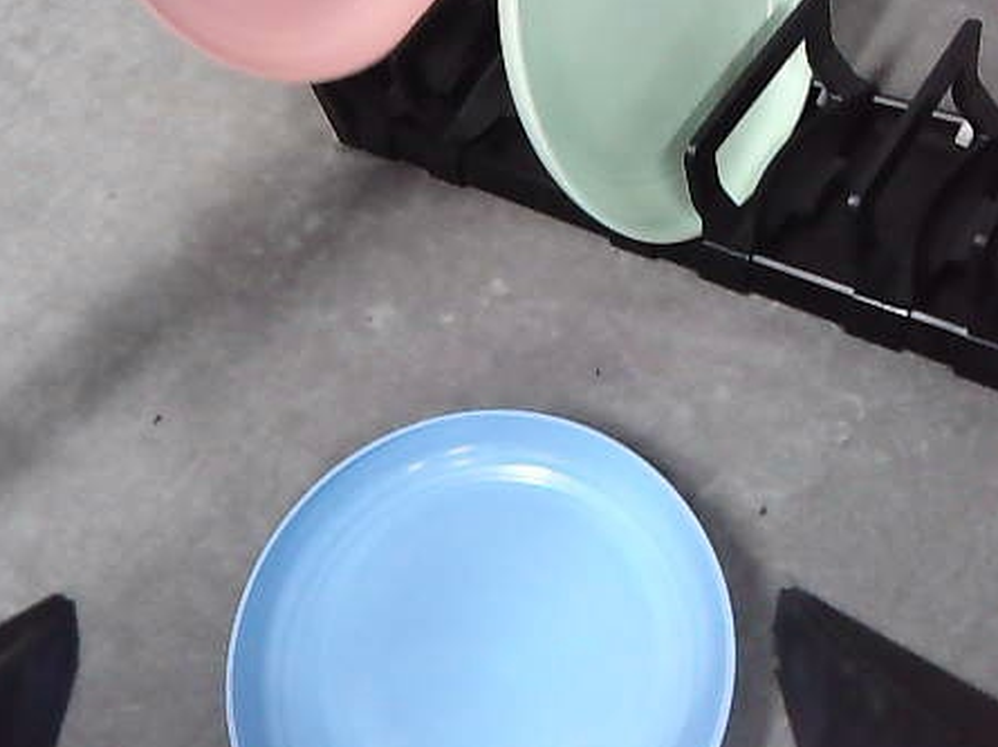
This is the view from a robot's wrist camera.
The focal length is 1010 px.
Input: Compute the x-y correction (tool frame, no approach) needed to point the gripper at the blue plate at [481, 662]. Give it in centimeters. Number only. Use signs: + is left and up.
Output: (-2.1, -17.4)
Input: Along the gripper's axis, how far is the blue plate at [481, 662] ahead of the jaws? Give it in centimeters. Number only.
Output: 22.6
